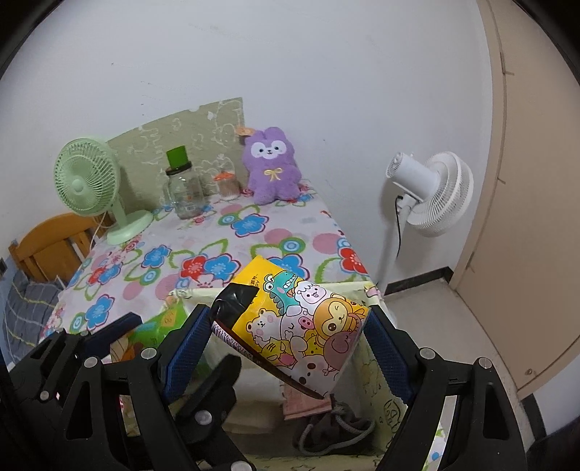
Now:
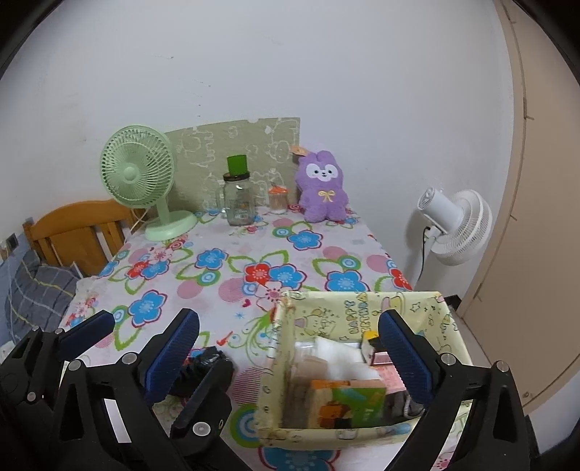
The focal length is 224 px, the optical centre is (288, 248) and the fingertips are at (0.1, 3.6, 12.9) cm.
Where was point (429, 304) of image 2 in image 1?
[357, 298]
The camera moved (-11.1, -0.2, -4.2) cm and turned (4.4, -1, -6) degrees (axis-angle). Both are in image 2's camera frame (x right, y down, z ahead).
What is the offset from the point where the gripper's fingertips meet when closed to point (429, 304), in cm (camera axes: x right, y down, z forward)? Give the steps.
Match in image 1: (357, 298)
Lens distortion: too large to triangulate
Estimated depth ≈ 22.6 cm
Right of the camera ≈ 17.1 cm
Down from the camera ≈ 6.8 cm
Offset = (right, down, depth) - fingertips = (17.1, 6.8, 22.6) - (0.1, 3.6, 12.9) = (17.0, 3.2, 9.7) cm
Between the fingers? no
